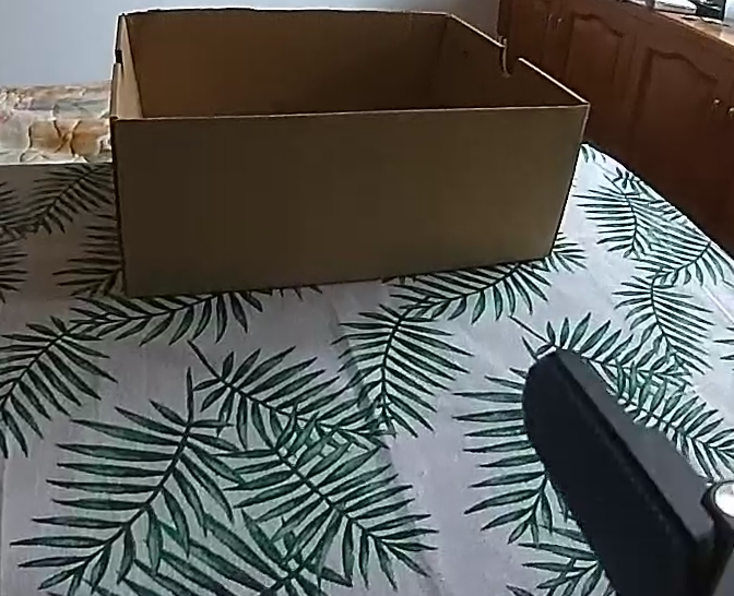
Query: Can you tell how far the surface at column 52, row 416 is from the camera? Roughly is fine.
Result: around 314 millimetres
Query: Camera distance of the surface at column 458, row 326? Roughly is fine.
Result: around 420 millimetres
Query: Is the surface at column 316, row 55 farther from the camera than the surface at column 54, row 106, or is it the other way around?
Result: the surface at column 54, row 106
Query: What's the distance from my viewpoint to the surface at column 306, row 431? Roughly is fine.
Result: around 338 millimetres
